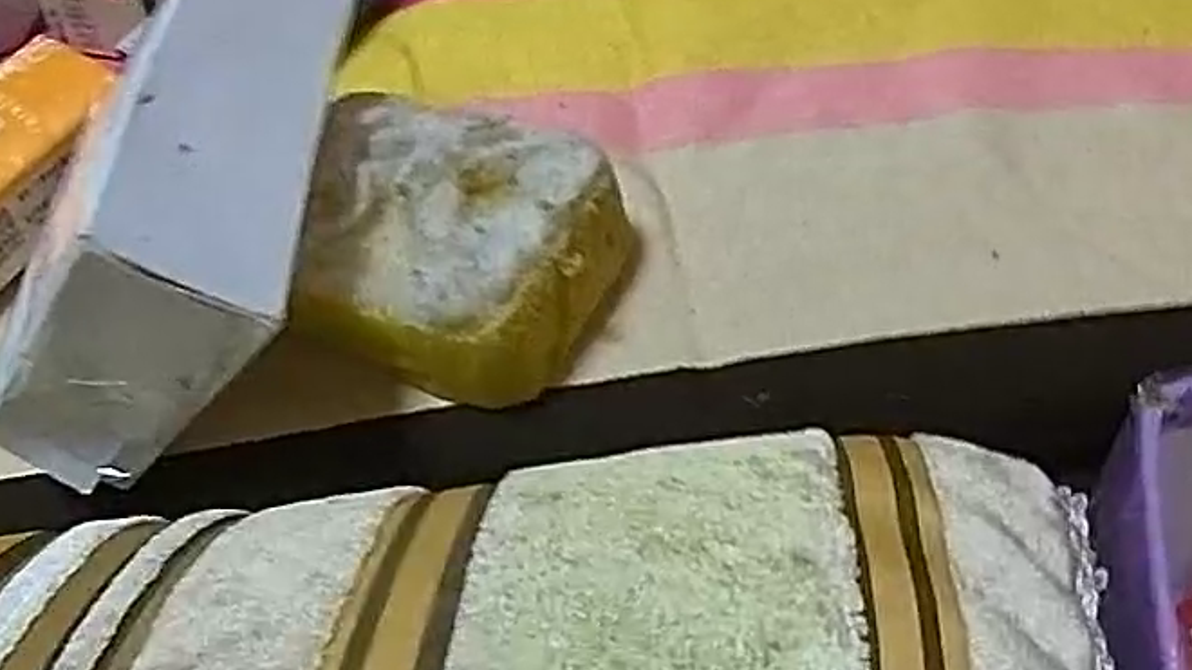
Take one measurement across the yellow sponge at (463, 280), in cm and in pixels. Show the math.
True size: about 5.3 cm
Opposite edges: (440, 397), (496, 115)
Size in the image = sqrt((496 - 440)^2 + (397 - 115)^2) = 288 px
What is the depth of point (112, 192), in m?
0.14
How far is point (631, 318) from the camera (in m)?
0.21
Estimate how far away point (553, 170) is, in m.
0.19
